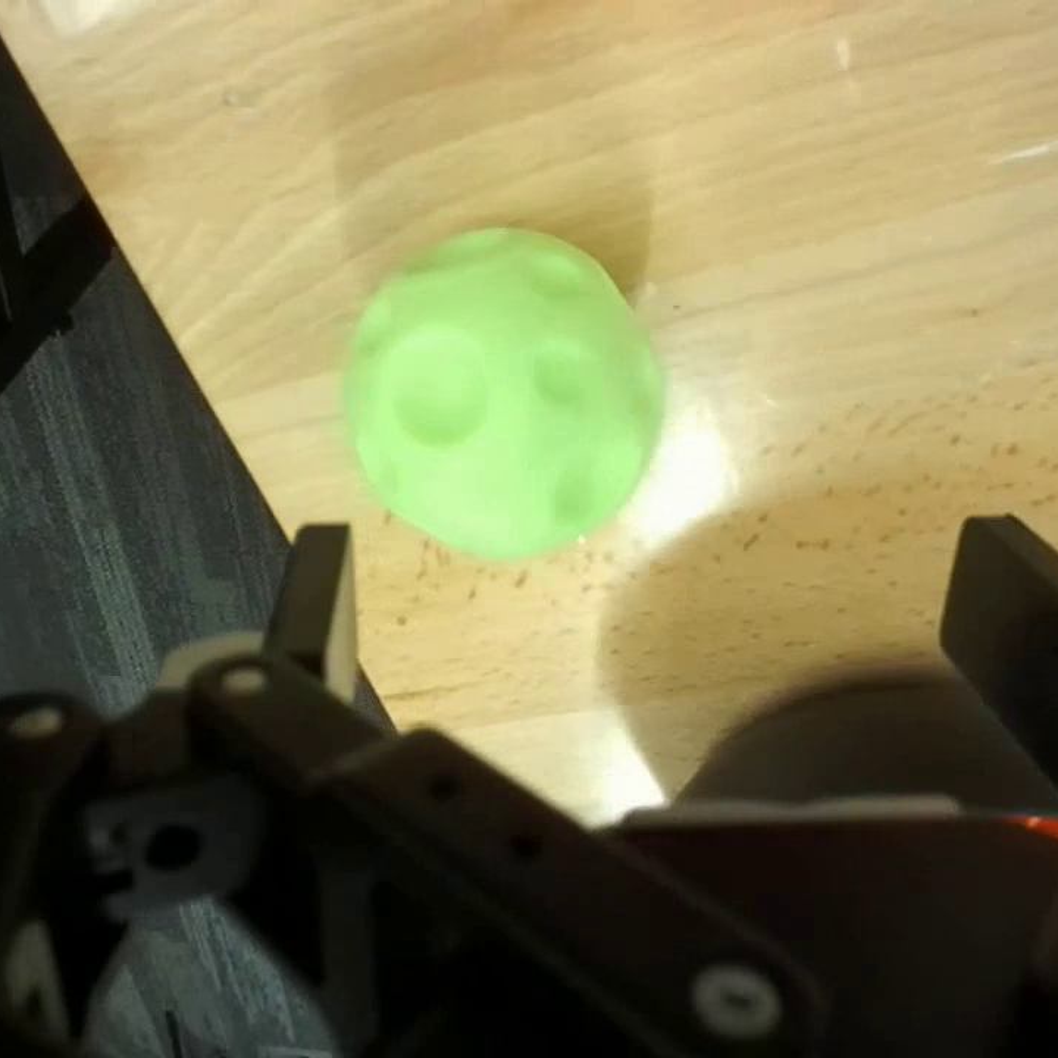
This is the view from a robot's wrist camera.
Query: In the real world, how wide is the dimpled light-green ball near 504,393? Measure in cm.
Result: approx. 6.1 cm
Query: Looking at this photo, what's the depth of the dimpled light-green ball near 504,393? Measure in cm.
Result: approx. 19.2 cm
